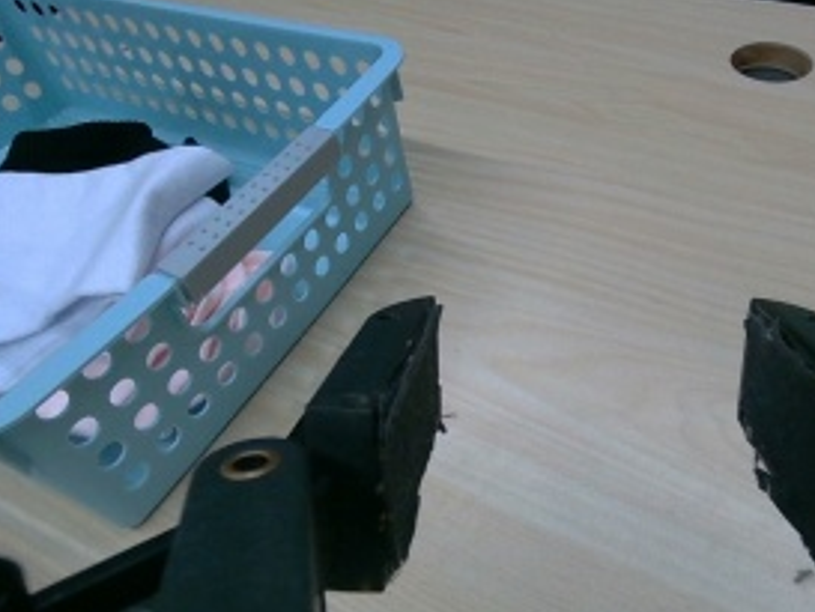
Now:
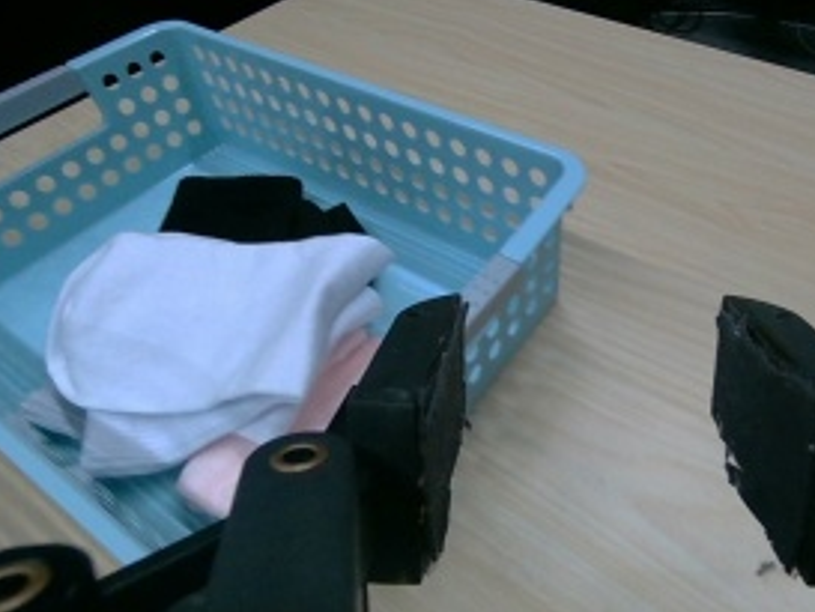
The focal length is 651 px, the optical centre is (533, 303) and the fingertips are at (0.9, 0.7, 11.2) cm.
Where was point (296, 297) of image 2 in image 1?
[124, 207]
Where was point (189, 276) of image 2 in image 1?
[14, 208]
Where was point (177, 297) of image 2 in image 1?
[2, 229]
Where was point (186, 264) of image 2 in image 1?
[10, 197]
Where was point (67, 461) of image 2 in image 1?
out of view
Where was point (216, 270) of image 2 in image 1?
[43, 200]
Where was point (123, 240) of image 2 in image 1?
out of view
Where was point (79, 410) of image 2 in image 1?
out of view
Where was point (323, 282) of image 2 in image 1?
[150, 186]
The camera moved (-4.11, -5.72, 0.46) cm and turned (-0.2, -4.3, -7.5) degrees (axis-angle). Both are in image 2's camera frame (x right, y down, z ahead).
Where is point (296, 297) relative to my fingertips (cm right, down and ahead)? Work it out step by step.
Same point in image 1: (124, 207)
Lens distortion: small
Corrected for the turn = (124, 207) rotated by (0.2, 4.3, 7.5) degrees = (204, 161)
Parallax in y = 161 − 297 = -136 px
Pixels from centre = 161 − 303 = -142 px
Depth = (focal length × move down − pixels from centre × move ahead) ÷ parallax = (651 × (-5.72) − (-142) × 0.46) ÷ (-136) = (-3723.72 − (-65.32)) ÷ (-136) = -3658.4 ÷ (-136) = 26.9 cm
Right of the camera = (x − centre x) × depth ÷ focal length = (296 − 533) × 26.9 ÷ 651 = -9.8 cm
Down from the camera = (y − centre y) × depth ÷ focal length = (297 − 303) × 26.9 ÷ 651 = -0.2 cm
From the fingertips = (right, down, depth) − fingertips = (-9.8, -0.2, 26.9) − (0.9, 0.7, 11.2) = (-10.7, -0.9, 15.7) cm
Between the fingers? no
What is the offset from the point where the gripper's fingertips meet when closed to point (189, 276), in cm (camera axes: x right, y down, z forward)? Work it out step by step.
Same point in image 1: (14, 208)
Lens distortion: small
Corrected for the turn = (14, 208) rotated by (0.2, 4.3, 7.5) degrees = (105, 150)
Parallax in y = 150 − 276 = -126 px
Pixels from centre = 150 − 303 = -153 px
Depth = (focal length × move down − pixels from centre × move ahead) ÷ parallax = (651 × (-5.72) − (-153) × 0.46) ÷ (-126) = (-3723.72 − (-70.38)) ÷ (-126) = -3653.34 ÷ (-126) = 29.0 cm
Right of the camera = (x − centre x) × depth ÷ focal length = (189 − 533) × 29.0 ÷ 651 = -15.3 cm
Down from the camera = (y − centre y) × depth ÷ focal length = (276 − 303) × 29.0 ÷ 651 = -1.2 cm
From the fingertips = (right, down, depth) − fingertips = (-15.3, -1.2, 29.0) − (0.9, 0.7, 11.2) = (-16.2, -1.9, 17.8) cm
Between the fingers? no
